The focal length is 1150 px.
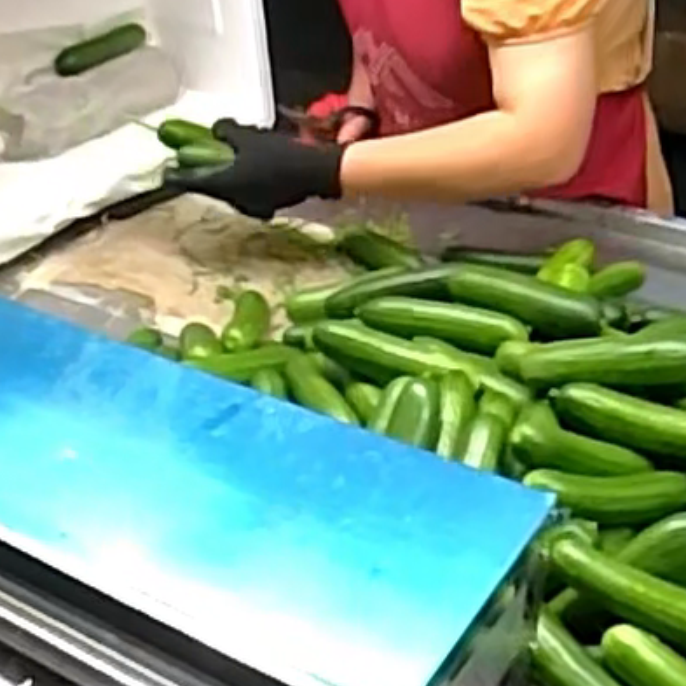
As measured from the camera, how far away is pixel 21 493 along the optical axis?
60.4 centimetres

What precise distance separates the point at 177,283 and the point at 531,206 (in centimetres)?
38.6

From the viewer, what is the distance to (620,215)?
3.936 ft

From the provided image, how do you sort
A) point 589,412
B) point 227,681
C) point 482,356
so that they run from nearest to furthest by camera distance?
1. point 227,681
2. point 589,412
3. point 482,356

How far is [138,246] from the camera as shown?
122.5 cm

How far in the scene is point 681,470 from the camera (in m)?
0.762

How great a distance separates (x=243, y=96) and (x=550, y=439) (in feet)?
2.731

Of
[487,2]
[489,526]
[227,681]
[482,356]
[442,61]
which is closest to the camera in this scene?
[227,681]

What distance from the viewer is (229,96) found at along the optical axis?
1.425 meters

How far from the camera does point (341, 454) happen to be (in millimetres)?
624

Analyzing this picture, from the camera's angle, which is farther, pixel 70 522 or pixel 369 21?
pixel 369 21

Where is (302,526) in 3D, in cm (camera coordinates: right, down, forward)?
(-2.0, 9.3, 58.0)

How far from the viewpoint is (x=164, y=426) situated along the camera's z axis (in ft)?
2.155

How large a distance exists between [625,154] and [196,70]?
1.732ft

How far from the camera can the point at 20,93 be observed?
1313 mm

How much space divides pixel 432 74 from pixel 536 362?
0.463 metres

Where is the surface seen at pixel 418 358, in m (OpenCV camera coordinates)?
(0.052, 0.011, 0.796)

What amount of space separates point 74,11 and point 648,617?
0.941 meters

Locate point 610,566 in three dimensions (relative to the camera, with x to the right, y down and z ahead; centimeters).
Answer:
(15.0, 12.6, 65.3)

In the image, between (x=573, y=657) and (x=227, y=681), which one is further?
(x=573, y=657)

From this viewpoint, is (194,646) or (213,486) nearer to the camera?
(194,646)

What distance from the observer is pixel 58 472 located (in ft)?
2.038

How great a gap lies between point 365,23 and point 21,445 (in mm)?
720
